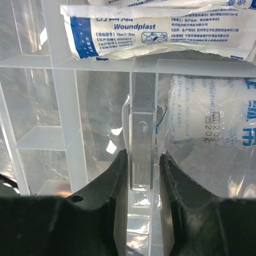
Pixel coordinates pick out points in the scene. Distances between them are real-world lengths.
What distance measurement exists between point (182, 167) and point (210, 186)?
3.3 cm

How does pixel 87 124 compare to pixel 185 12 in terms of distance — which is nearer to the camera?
pixel 185 12

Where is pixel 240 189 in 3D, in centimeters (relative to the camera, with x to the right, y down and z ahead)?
(9.8, 5.3, 19.1)

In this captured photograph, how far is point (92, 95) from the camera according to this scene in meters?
0.18

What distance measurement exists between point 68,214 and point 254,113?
0.381 feet

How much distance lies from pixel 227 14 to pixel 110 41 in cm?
6.1

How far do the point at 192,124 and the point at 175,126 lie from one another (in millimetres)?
10

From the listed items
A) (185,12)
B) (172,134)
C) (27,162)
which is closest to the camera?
(185,12)

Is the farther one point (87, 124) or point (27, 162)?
point (27, 162)

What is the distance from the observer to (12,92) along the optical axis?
0.20m

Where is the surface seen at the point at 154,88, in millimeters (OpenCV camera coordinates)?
(17, -25, 144)

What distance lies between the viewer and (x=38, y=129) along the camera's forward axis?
205 millimetres

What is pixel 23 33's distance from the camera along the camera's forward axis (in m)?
0.17

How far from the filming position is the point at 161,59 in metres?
0.15

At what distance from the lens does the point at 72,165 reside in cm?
20.4

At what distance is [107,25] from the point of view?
0.392 ft

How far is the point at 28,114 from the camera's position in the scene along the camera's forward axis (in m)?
0.20
